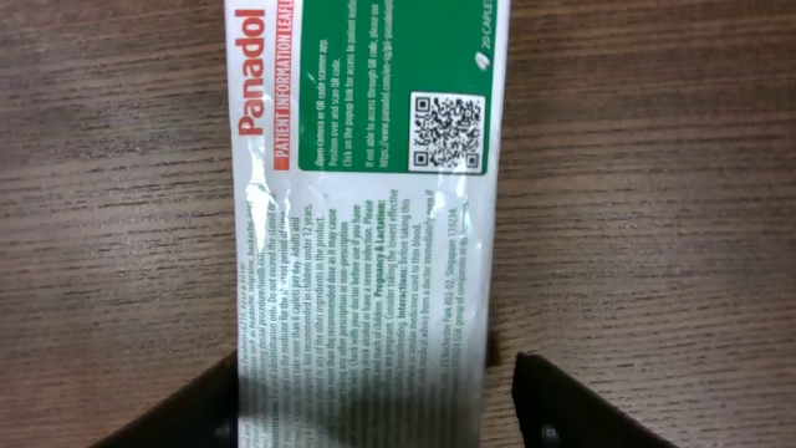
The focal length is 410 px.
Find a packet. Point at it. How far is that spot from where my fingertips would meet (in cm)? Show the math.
Where the fingertips would meet: at (393, 370), depth ~ 9.5 cm
Packet: at (366, 76), depth ~ 7.0 cm
Ahead = object depth - fingertip depth = 7.0 - 9.5 = -2.5 cm
Right of the fingertips ~ -0.5 cm
Down from the fingertips ~ -6.0 cm
Total distance = sqrt(ahead**2 + right**2 + down**2) = sqrt((-2.5)**2 + (-0.5)**2 + (-6.0)**2) = 6.5 cm
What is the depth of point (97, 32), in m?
0.101
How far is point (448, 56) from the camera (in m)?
0.070
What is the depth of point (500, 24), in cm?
7.0
